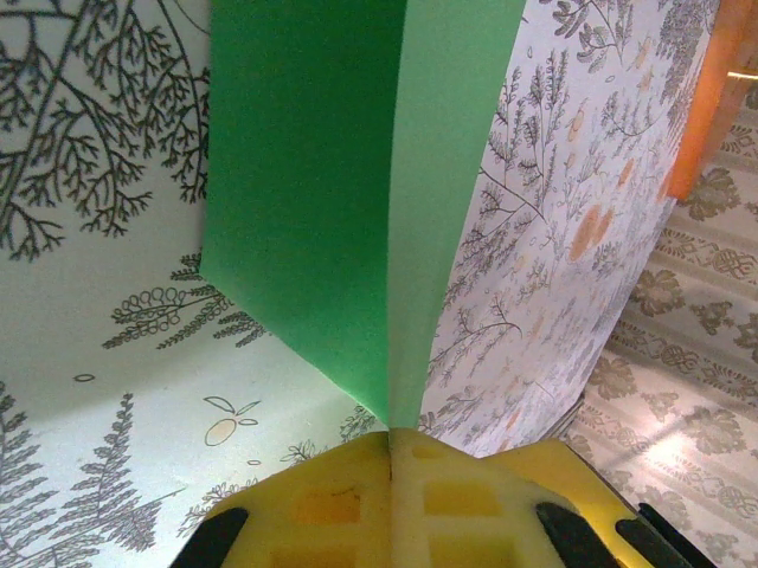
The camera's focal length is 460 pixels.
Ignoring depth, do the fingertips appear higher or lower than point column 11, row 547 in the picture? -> higher
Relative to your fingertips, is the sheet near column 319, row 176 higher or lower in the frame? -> higher
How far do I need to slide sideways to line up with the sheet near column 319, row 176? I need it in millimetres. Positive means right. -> -12
